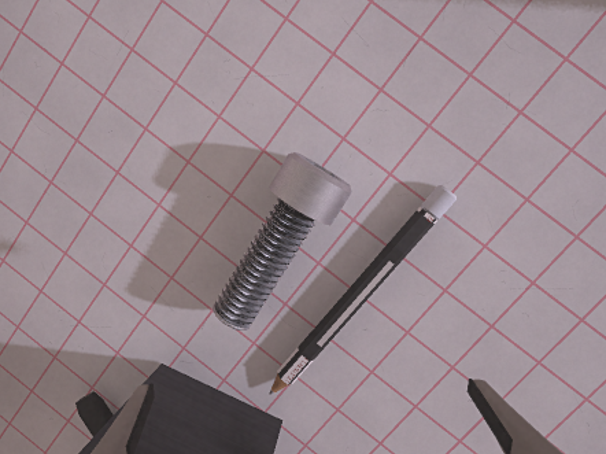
The distance from the gripper fingertips to the bolt seen at [280, 236] is what? 8.0 cm
The distance from the gripper fingertips to the USB stick seen at [93, 412] is what? 16.2 cm
The distance from the gripper fingertips to the pencil seen at [365, 285] is what? 8.7 cm
